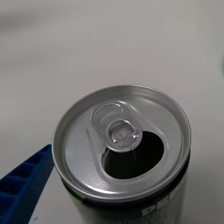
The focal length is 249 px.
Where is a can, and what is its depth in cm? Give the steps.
Pixel: (124, 172)
Edges: (58, 170), (184, 188)
Span in pixels = sqrt((184 - 58)**2 + (188 - 170)**2) = 127 px
Actual span ~ 4.8 cm
Depth = focal length * actual span / span in pixels = 249 * 4.8 / 127 = 9.4 cm
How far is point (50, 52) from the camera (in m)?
0.332
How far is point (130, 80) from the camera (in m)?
0.277
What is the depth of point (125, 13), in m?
0.410
